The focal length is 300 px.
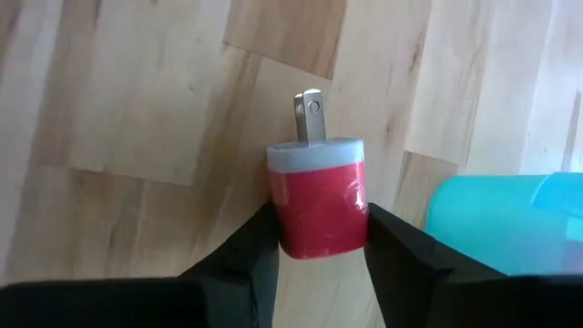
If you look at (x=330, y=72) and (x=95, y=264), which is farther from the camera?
(x=330, y=72)

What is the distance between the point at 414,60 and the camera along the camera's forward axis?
129 mm

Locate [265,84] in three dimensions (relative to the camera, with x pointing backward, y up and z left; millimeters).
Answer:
(-104, 28, 11)

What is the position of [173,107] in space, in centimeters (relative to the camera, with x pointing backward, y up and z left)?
(-9.2, 1.8, 3.9)

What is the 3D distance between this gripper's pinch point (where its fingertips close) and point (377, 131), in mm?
42

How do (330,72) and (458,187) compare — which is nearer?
(330,72)

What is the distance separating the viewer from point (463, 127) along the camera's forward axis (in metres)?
0.14

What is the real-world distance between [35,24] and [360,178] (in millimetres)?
98

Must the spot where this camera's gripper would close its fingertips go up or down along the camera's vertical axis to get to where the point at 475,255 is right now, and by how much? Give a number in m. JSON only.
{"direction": "down", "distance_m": 0.020}

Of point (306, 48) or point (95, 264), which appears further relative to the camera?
point (306, 48)

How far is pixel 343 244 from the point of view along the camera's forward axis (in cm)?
8.8

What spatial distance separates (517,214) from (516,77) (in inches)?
3.49

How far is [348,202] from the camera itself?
0.09 meters

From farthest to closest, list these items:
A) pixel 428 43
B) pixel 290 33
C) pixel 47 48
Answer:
pixel 428 43, pixel 290 33, pixel 47 48

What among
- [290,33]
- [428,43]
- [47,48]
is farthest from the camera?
[428,43]

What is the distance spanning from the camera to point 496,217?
0.385ft

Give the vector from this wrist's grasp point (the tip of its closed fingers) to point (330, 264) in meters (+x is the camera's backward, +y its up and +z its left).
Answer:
(-0.011, -0.023, -0.003)

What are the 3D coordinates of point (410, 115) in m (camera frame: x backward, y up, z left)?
(-0.130, 0.022, -0.050)

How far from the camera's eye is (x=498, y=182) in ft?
0.42

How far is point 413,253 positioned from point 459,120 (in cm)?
10.1

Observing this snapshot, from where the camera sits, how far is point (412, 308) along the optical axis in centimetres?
6.8

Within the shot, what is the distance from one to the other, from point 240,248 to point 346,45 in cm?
8.7

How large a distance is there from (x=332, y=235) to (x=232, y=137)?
0.05 meters

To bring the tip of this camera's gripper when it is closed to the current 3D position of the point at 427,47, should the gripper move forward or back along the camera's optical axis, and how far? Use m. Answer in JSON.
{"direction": "forward", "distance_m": 0.022}

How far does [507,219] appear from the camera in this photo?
0.369 feet

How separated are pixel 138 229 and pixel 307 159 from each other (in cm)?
5.7

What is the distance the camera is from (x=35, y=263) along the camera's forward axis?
8.1 centimetres
